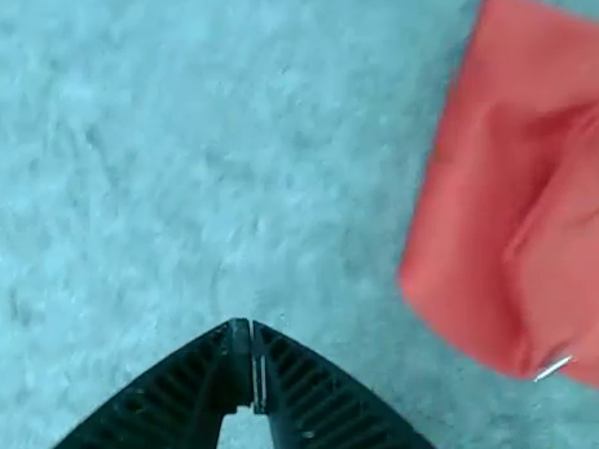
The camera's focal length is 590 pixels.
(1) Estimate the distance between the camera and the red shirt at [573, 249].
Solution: 230 mm
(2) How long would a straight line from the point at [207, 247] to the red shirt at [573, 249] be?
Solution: 142 mm
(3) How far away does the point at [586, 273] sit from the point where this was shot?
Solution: 231 mm
